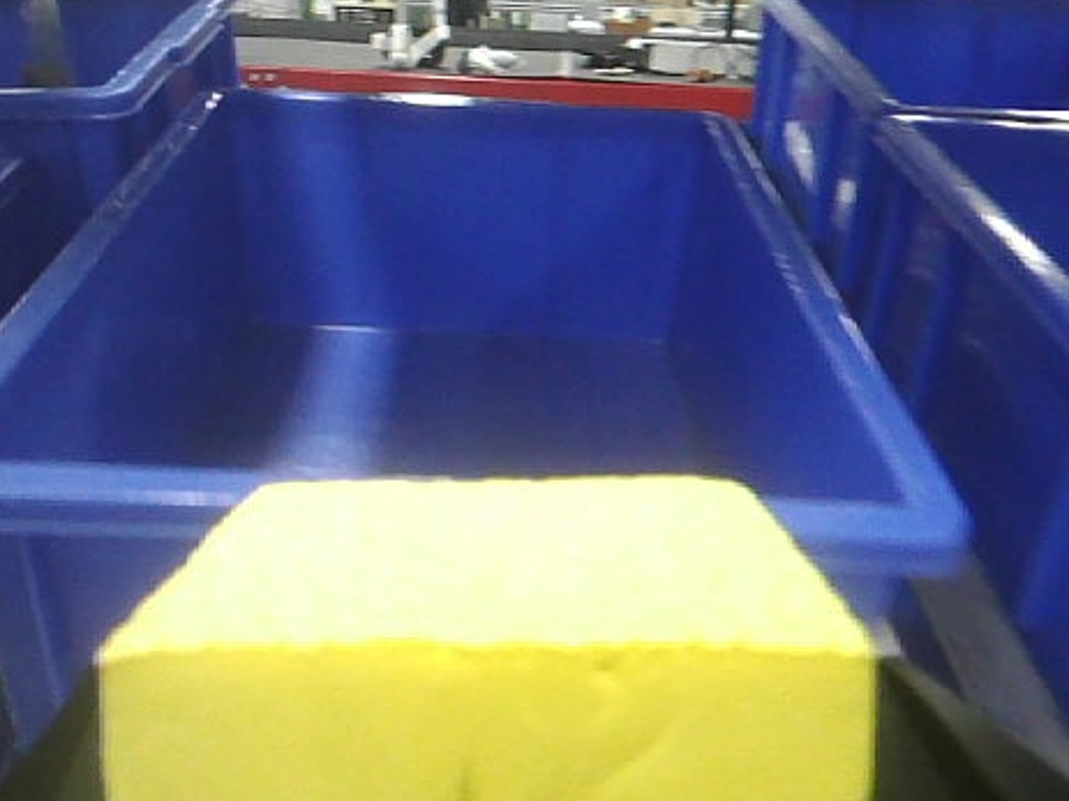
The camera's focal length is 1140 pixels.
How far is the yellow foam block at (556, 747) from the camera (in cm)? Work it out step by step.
Physical size: about 5.3 cm
Edges: (102, 747), (873, 747)
Size in pixels = 873 - 102 = 771 px
Distance from the camera = focal length * physical size / size in pixels = 1140 * 5.3 / 771 = 7.8 cm
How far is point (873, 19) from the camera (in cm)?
112.4
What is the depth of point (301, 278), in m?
0.835
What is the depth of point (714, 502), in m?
0.102
